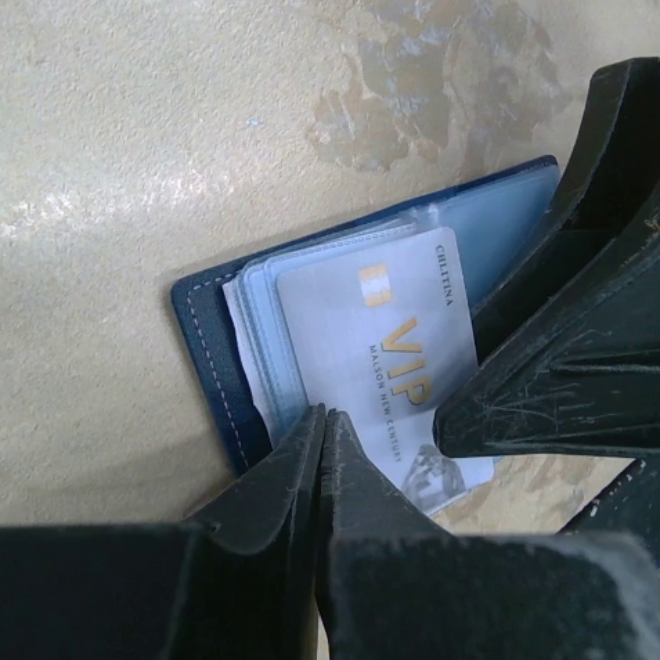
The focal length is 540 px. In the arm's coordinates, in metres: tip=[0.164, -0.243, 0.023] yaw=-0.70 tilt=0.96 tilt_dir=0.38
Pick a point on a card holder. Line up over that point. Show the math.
Card holder: pixel (197, 294)
Where the gripper would land: (303, 414)
Error right in the image: about -0.033 m
Error up in the image: about 0.035 m
Image right, in the arm's axes = (cos(yaw), sin(yaw)) = (cos(-0.70), sin(-0.70)) = (0.765, -0.644)
Image up, in the arm's axes = (-sin(yaw), cos(yaw)) = (0.644, 0.765)
Move = error right * image right + error up * image up = -0.033 * (0.765, -0.644) + 0.035 * (0.644, 0.765) = (-0.003, 0.048) m
Target = tip + move = (0.164, -0.243) + (-0.003, 0.048) = (0.161, -0.195) m
Length of the move = sqrt((-0.003)^2 + 0.048^2) = 0.048 m
Lined up to begin with (within 0.02 m)? 0.048 >= 0.02, so no
